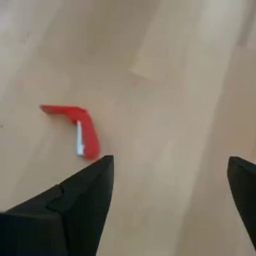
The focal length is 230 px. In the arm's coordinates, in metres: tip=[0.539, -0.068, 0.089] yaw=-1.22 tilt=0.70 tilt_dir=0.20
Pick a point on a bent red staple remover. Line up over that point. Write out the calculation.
Bent red staple remover: at (89, 135)
Spot straight below the gripper: (150, 185)
Offset right in the image ~ -0.052 m
Offset up in the image ~ 0.037 m
Image right, in the arm's axes = (cos(yaw), sin(yaw)) = (cos(-1.22), sin(-1.22)) = (0.344, -0.939)
Image up, in the arm's axes = (-sin(yaw), cos(yaw)) = (0.939, 0.344)
Move = offset right * image right + offset up * image up = -0.052 * (0.344, -0.939) + 0.037 * (0.939, 0.344) = (0.017, 0.062) m
Target = tip + move = (0.539, -0.068) + (0.017, 0.062) = (0.556, -0.006) m
Length of the move = sqrt(0.017**2 + 0.062**2) = 0.064 m
Already lined up (within 0.02 m)? 0.064 >= 0.02, so no
